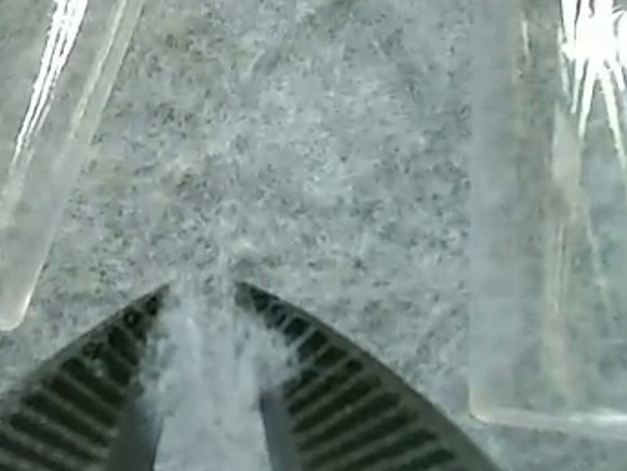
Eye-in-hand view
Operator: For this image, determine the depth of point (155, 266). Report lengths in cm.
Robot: Approximately 15.2 centimetres.
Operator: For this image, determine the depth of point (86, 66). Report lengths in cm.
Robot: Approximately 15.9 centimetres.
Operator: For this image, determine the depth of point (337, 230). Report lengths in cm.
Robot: Approximately 15.4 centimetres.
